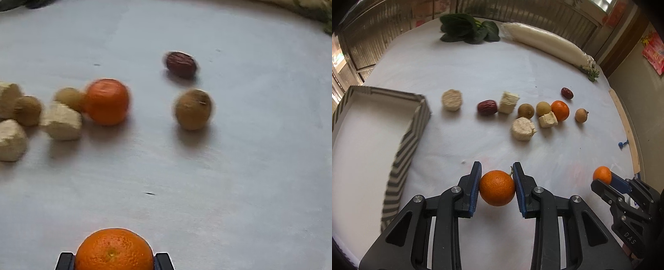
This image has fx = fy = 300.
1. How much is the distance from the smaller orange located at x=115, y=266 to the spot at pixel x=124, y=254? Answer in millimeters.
6 millimeters.
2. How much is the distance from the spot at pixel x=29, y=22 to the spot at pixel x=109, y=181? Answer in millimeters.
264 millimeters.
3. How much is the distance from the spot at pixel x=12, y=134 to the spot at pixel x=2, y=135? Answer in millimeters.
9 millimeters.
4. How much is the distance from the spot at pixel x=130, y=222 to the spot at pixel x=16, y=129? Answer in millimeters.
103 millimeters.
